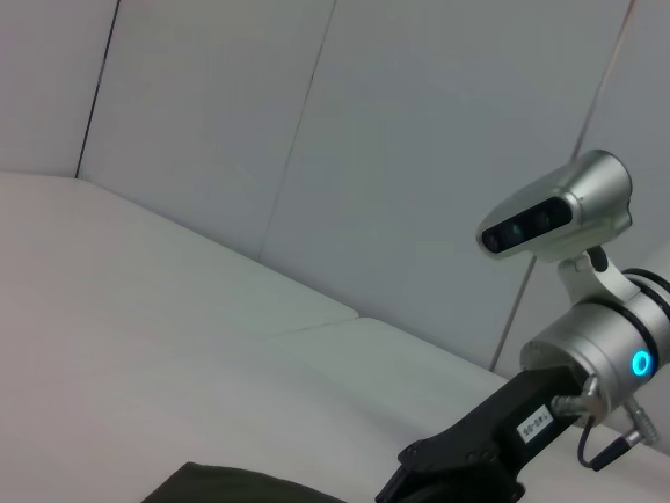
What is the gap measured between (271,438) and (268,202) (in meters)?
0.565

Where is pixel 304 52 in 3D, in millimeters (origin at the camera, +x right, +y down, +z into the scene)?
(-44, -286, 1017)

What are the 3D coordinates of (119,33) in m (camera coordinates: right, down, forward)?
(-0.349, -0.356, 1.159)

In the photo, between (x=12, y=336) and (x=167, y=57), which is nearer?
(x=12, y=336)

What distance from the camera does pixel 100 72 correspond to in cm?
117.7

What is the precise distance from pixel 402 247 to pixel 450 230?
0.232ft

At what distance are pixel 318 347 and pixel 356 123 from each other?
357mm

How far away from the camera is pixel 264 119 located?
1053 millimetres

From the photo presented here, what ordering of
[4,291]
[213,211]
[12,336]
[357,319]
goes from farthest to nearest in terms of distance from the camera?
[213,211] > [357,319] > [4,291] > [12,336]

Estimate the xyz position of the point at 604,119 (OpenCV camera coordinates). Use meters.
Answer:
(0.315, -0.154, 0.832)

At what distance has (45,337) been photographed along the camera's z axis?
0.581 m

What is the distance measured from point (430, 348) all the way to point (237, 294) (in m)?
0.256

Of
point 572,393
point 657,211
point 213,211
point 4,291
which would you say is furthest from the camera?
point 213,211

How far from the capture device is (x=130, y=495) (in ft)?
1.361

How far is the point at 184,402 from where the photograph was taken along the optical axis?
0.547 m

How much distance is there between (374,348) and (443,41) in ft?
1.343

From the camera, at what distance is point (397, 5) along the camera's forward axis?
95.0 cm

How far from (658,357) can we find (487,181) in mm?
462

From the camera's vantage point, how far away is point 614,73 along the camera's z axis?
0.827 meters

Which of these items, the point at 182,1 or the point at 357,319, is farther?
the point at 182,1

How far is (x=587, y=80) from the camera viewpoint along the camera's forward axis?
0.841 meters

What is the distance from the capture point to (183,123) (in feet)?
3.673
